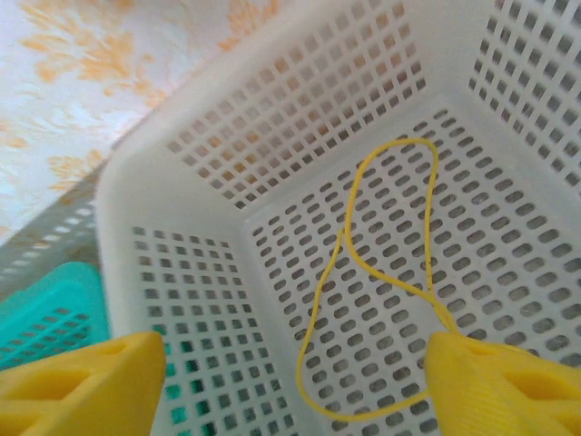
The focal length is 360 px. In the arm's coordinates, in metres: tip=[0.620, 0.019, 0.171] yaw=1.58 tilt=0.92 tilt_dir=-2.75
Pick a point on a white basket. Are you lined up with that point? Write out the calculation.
White basket: at (222, 194)
Going straight down, the gripper lands at: (396, 352)
Gap right in the image ~ -0.106 m
Gap up in the image ~ 0.108 m
Image right, in the arm's axes = (cos(yaw), sin(yaw)) = (cos(1.58), sin(1.58)) = (-0.009, 1.000)
Image up, in the arm's axes = (-sin(yaw), cos(yaw)) = (-1.000, -0.009)
Move = gap right * image right + gap up * image up = -0.106 * (-0.009, 1.000) + 0.108 * (-1.000, -0.009) = (-0.107, -0.107) m
New position = tip + move = (0.620, 0.019) + (-0.107, -0.107) = (0.513, -0.088) m
Distance to move = sqrt((-0.107)**2 + (-0.107)**2) = 0.151 m
Lined up (within 0.02 m)? 0.151 >= 0.02, so no
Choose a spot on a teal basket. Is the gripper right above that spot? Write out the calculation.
Teal basket: at (51, 318)
Going straight down, the gripper lands at: (396, 352)
Gap right in the image ~ -0.194 m
Gap up in the image ~ 0.019 m
Image right, in the arm's axes = (cos(yaw), sin(yaw)) = (cos(1.58), sin(1.58)) = (-0.009, 1.000)
Image up, in the arm's axes = (-sin(yaw), cos(yaw)) = (-1.000, -0.009)
Move = gap right * image right + gap up * image up = -0.194 * (-0.009, 1.000) + 0.019 * (-1.000, -0.009) = (-0.017, -0.194) m
New position = tip + move = (0.620, 0.019) + (-0.017, -0.194) = (0.603, -0.175) m
Distance to move = sqrt((-0.017)**2 + (-0.194)**2) = 0.195 m
Lined up (within 0.02 m)? 0.195 >= 0.02, so no
